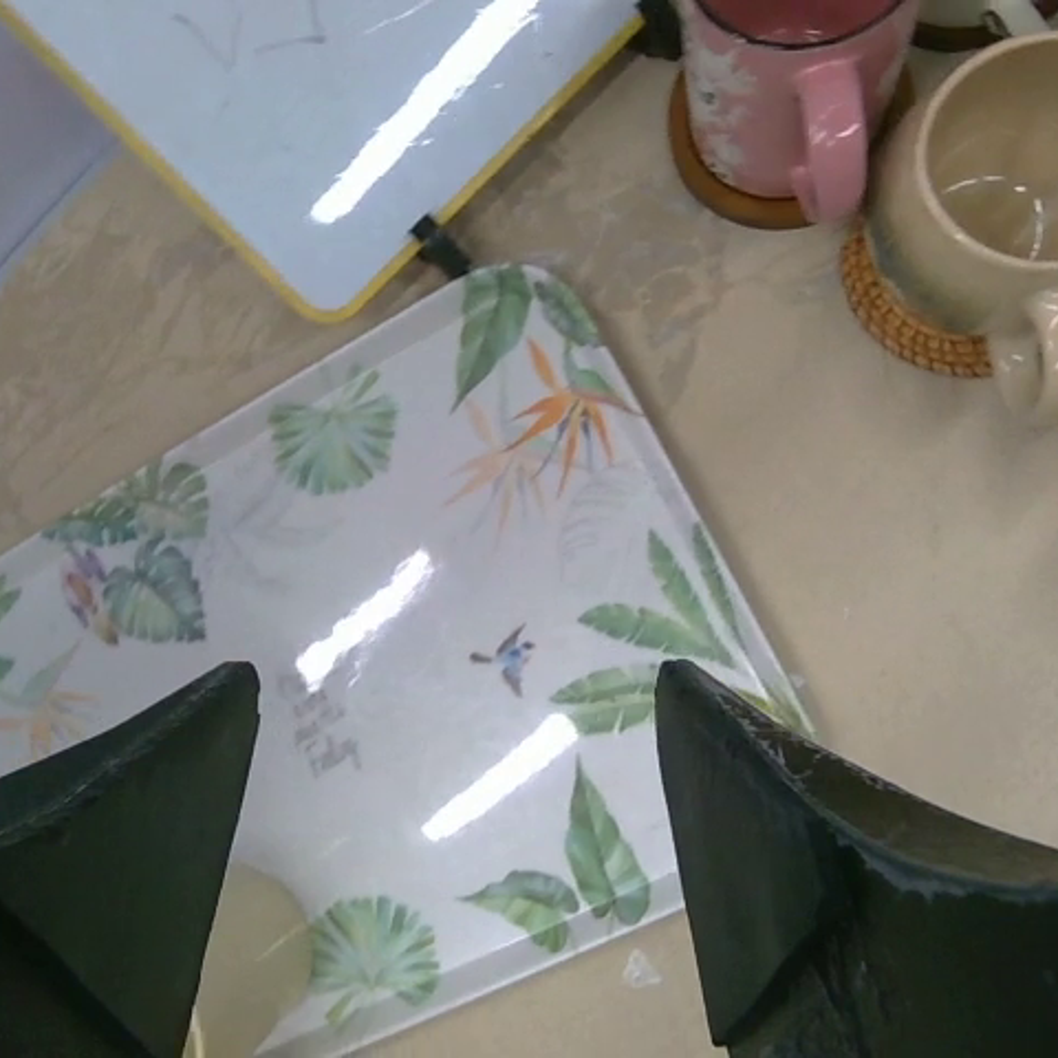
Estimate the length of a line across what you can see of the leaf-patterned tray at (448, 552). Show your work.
Physical size ≈ 31.3 cm
Edge pixels: (185, 442), (506, 984)
Apparent size = √((506 - 185)² + (984 - 442)²) = 630 px
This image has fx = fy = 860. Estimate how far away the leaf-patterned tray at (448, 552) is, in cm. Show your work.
Distance from the camera = focal length × physical size / apparent size = 860 × 31.3 / 630 = 42.7 cm
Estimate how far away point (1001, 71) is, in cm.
30.5
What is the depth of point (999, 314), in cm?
31.4
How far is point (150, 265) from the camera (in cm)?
48.7
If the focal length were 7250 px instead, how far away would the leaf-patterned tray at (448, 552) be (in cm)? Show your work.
Distance from the camera = focal length × physical size / apparent size = 7250 × 31.3 / 630 = 360.2 cm
